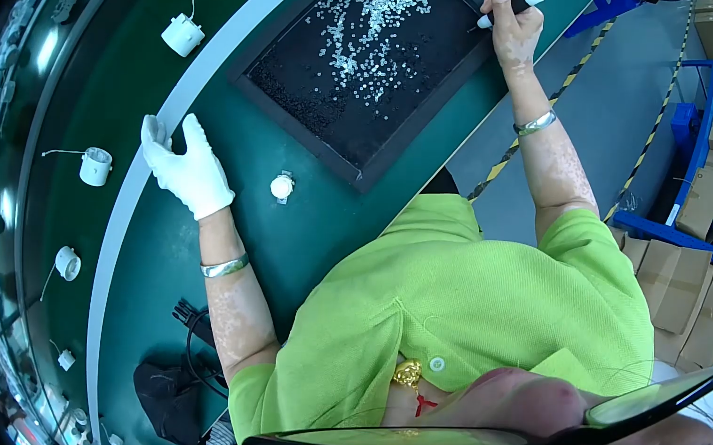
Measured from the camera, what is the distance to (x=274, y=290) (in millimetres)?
375

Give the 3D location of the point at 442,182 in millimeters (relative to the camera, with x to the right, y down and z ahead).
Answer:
(155, -73, 507)

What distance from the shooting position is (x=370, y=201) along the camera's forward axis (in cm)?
35.3

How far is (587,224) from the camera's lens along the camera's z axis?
23.6 cm

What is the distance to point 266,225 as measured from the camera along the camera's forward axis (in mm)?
351

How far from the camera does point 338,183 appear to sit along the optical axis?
13.42 inches

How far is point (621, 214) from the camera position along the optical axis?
1.275 meters

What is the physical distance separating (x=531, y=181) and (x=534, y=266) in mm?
170

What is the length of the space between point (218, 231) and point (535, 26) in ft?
1.367

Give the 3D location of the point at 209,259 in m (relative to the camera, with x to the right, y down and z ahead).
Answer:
(-0.171, 0.042, 0.302)

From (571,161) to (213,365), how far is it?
23.78 inches

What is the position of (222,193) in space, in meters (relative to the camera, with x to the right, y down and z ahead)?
(-0.146, -0.030, 0.289)

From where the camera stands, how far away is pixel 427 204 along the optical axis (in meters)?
0.457

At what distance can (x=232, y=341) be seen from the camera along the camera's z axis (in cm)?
30.6

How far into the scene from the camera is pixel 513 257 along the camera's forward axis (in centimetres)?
21.9

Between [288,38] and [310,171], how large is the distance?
6.46 inches

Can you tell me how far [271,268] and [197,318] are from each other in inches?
6.04

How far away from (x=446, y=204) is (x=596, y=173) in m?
1.377
